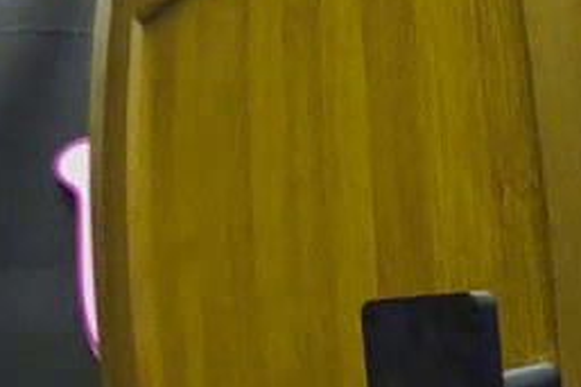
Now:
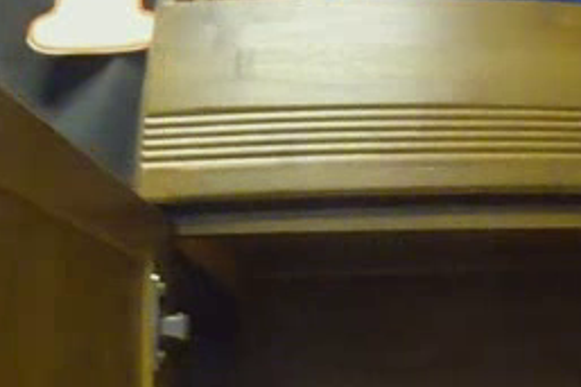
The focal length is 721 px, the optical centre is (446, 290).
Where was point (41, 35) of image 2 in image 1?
out of view
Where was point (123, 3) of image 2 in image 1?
out of view
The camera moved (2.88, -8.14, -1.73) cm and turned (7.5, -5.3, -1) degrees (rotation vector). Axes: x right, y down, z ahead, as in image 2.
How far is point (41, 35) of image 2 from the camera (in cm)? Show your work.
In image 1: out of view, so can't triangulate
Depth by eye ≈ 68.0 cm
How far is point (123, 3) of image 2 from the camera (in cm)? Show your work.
In image 1: out of view, so can't triangulate
Depth by eye ≈ 71.2 cm
